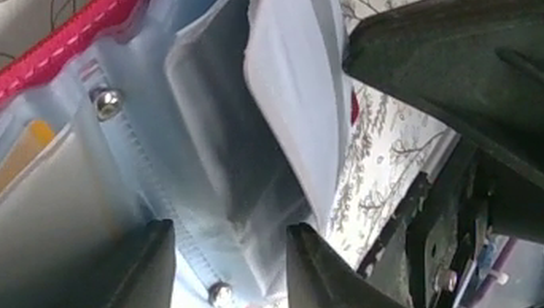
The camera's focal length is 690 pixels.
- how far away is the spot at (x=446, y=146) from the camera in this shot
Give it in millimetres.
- Estimated at 336 mm.
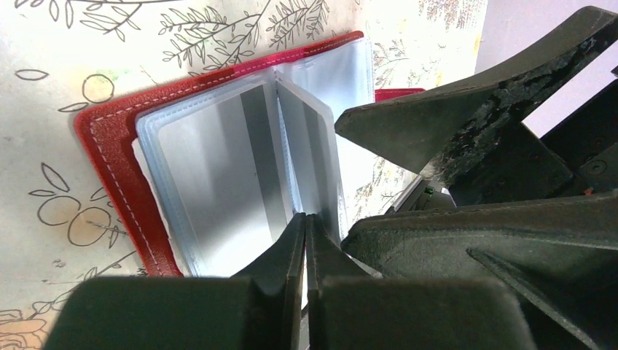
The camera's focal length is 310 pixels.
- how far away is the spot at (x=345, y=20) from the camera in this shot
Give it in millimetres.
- Estimated at 179 mm.
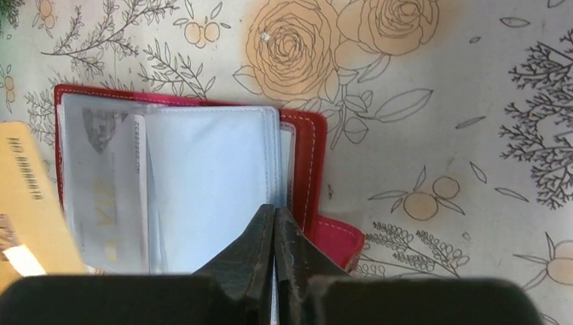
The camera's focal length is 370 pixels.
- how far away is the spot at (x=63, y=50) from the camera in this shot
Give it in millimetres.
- Estimated at 202 mm.
